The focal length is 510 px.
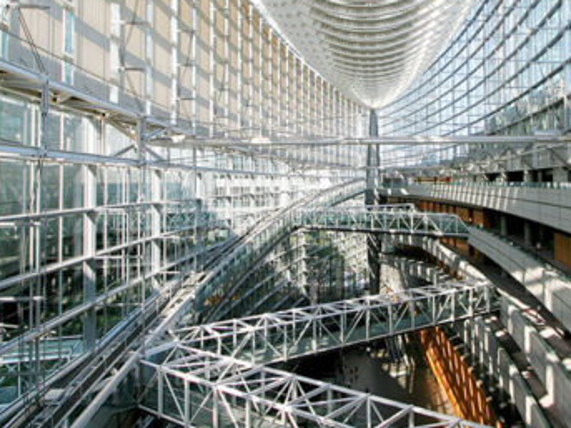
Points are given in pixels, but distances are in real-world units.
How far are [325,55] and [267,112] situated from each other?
23.4ft

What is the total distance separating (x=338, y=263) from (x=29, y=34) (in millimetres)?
30078

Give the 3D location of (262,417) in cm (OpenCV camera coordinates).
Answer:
(-36, 385, 1022)

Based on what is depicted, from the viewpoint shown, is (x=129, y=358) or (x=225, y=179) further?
(x=225, y=179)

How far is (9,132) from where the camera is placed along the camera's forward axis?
28.0 feet

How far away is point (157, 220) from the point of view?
576 inches

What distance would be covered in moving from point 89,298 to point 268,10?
18.9 meters

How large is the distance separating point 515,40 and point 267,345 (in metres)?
23.2

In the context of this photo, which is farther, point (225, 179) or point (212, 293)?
point (225, 179)

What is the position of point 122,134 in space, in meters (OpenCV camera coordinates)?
(-3.75, -1.94, 12.65)

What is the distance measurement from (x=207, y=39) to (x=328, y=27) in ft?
28.6

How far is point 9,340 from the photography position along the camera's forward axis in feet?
28.5

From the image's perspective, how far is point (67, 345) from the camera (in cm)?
1095

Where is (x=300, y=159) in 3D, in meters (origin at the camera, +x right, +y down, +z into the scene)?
(1.12, -3.56, 32.33)

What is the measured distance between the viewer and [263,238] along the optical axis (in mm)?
24175

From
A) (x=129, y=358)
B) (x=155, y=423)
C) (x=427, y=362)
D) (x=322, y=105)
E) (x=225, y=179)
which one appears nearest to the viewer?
(x=129, y=358)

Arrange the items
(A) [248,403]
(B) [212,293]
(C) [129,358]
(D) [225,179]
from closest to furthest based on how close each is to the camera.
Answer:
(A) [248,403] < (C) [129,358] < (B) [212,293] < (D) [225,179]

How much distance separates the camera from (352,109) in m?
71.7

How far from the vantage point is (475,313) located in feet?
57.3

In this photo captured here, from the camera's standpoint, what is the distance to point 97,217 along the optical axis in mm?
11432

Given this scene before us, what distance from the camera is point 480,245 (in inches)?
877

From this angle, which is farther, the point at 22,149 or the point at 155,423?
the point at 155,423

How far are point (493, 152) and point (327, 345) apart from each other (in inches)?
728
